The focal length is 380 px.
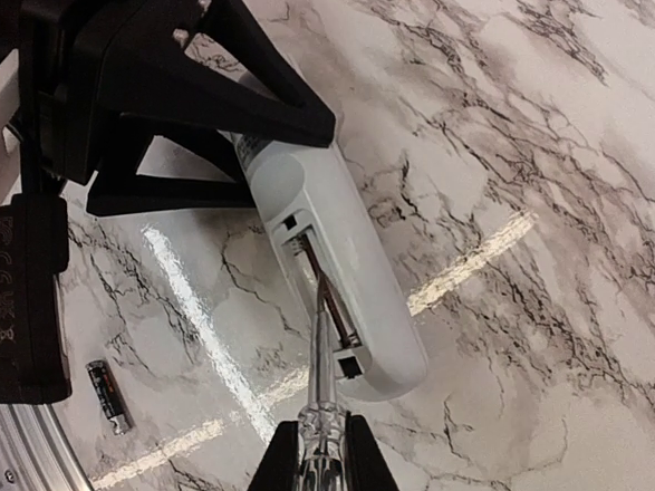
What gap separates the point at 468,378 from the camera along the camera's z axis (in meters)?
0.156

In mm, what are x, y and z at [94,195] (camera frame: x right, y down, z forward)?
(-89, -19, 128)

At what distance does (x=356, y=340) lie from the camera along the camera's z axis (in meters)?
0.127

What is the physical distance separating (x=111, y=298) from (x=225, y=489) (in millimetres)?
118

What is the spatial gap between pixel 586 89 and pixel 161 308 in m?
0.259

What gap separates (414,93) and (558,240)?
0.333 ft

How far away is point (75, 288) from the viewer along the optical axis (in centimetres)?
19.2

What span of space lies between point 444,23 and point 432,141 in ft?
0.257

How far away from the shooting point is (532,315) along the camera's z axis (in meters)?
0.156

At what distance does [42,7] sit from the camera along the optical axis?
0.200 feet

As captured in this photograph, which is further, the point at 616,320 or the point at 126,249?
the point at 126,249

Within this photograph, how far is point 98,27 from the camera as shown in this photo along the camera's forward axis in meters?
0.072

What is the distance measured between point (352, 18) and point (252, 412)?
8.57 inches

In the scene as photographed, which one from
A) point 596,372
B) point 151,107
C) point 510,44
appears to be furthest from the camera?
point 510,44

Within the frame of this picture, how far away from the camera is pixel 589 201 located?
0.160 metres

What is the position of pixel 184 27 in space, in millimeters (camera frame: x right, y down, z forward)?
(-40, -62, 91)

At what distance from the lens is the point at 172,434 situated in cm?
16.9

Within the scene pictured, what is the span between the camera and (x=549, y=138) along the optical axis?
168mm

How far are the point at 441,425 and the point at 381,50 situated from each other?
190mm

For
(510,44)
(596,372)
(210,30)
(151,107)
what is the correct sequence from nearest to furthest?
(151,107) < (210,30) < (596,372) < (510,44)

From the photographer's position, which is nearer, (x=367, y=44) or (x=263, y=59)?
(x=263, y=59)

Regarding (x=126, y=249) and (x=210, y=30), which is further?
(x=126, y=249)

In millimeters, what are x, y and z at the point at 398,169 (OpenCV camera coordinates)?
(34, -36, 177)
